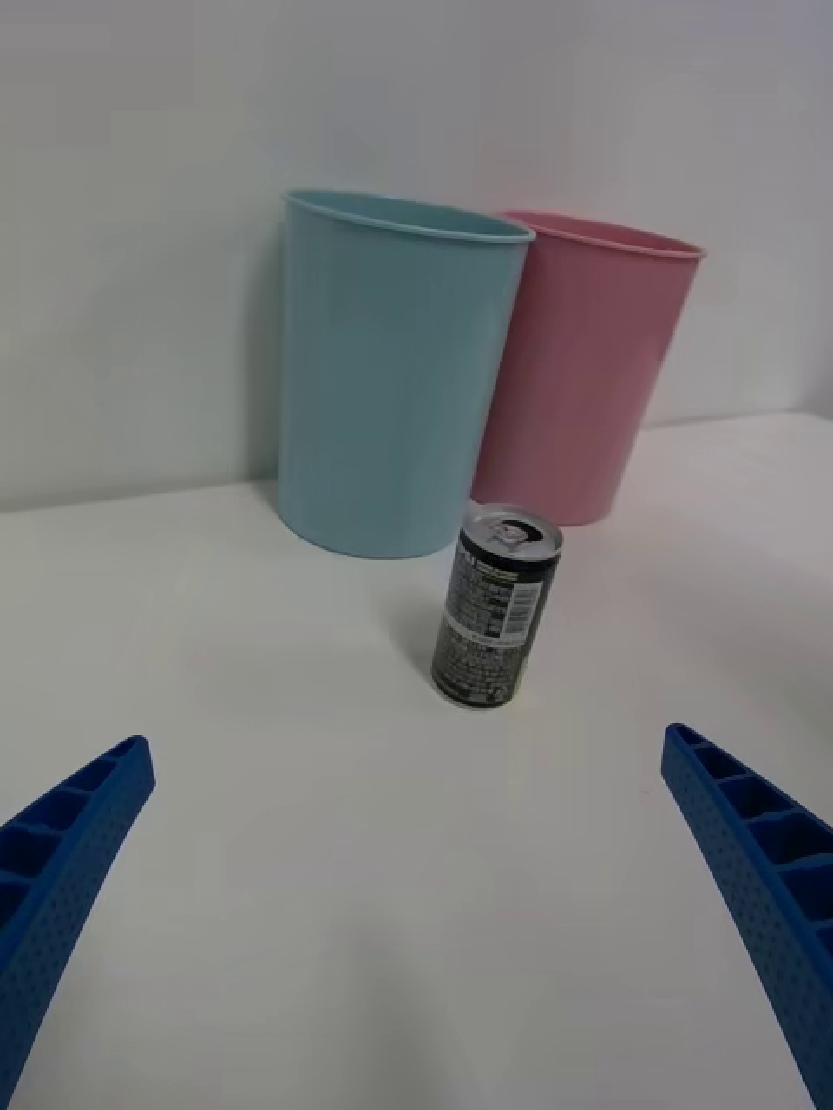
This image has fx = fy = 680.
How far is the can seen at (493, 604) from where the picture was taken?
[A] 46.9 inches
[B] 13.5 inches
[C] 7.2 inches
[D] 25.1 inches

B

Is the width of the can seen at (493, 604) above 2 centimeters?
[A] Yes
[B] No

A

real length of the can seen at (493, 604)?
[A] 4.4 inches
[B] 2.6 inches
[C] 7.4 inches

A

